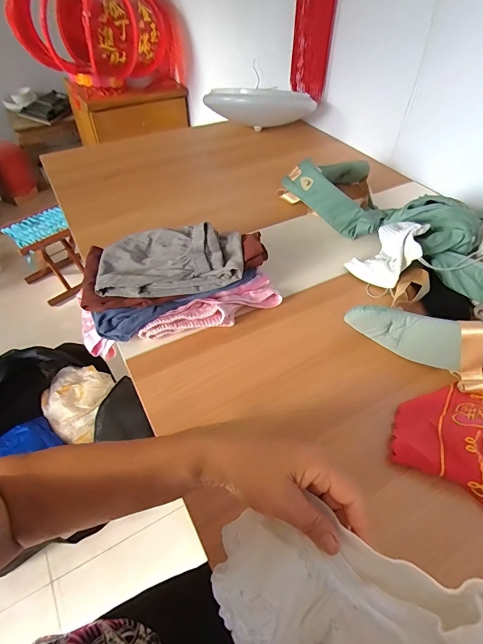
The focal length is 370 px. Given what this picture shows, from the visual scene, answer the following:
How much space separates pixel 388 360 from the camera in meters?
0.539

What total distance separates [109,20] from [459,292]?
172.6cm

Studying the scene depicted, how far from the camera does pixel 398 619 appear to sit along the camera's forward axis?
0.243m

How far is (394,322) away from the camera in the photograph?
523mm

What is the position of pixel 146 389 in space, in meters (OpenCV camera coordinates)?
(-0.131, 0.092, 0.504)

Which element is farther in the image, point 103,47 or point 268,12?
point 103,47

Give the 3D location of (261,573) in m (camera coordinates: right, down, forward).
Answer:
(0.015, 0.190, 0.278)

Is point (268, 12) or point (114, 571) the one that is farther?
point (268, 12)

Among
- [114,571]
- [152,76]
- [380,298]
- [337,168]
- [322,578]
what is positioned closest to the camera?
[322,578]

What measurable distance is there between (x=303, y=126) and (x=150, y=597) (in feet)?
4.041

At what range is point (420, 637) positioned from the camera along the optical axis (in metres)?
0.238

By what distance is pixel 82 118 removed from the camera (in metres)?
1.942

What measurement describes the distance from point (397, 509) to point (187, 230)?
0.511 m

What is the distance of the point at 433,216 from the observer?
65.5 cm

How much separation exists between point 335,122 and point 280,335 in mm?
853

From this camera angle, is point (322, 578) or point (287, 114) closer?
point (322, 578)

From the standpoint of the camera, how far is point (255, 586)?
0.273m

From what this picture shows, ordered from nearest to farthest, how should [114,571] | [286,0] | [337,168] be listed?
[337,168]
[114,571]
[286,0]

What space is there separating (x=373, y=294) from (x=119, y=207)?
57.6 cm

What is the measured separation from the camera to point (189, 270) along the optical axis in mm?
574

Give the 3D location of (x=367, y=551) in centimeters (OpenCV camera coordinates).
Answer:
(9.2, 16.8, 27.0)

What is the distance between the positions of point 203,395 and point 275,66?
1.460 meters

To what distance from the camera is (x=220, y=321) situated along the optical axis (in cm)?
55.7
